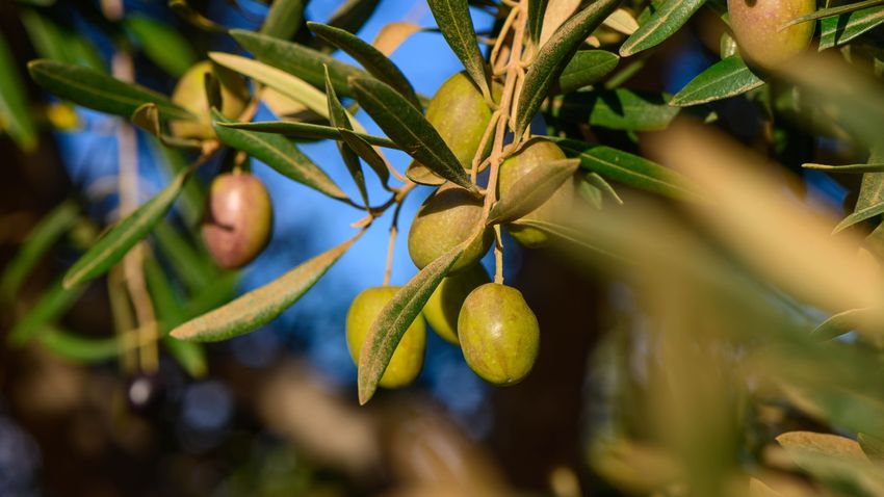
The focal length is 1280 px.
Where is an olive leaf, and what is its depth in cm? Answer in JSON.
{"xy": [260, 301], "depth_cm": 27.4}
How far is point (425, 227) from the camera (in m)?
0.238
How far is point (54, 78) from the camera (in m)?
0.306
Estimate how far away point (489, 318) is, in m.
0.230
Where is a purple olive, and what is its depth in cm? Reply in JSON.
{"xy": [237, 219], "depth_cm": 30.6}
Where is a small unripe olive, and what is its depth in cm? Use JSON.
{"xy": [547, 207], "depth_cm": 23.2}
